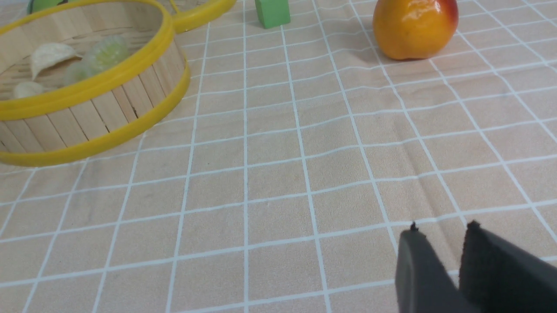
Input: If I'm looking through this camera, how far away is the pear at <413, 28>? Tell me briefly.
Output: The pear at <413, 28> lies at roughly 36.3 cm from the camera.
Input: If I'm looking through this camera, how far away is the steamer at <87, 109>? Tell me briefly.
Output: The steamer at <87, 109> lies at roughly 33.9 cm from the camera.
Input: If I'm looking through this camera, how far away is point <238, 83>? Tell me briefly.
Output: Point <238, 83> lies at roughly 41.7 cm from the camera.
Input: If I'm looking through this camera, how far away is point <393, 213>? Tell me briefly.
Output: Point <393, 213> lies at roughly 27.0 cm from the camera.
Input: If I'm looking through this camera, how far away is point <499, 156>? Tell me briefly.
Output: Point <499, 156> lies at roughly 29.2 cm from the camera.
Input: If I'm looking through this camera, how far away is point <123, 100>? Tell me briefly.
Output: Point <123, 100> lies at roughly 35.3 cm from the camera.
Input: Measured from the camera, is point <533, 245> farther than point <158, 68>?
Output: No
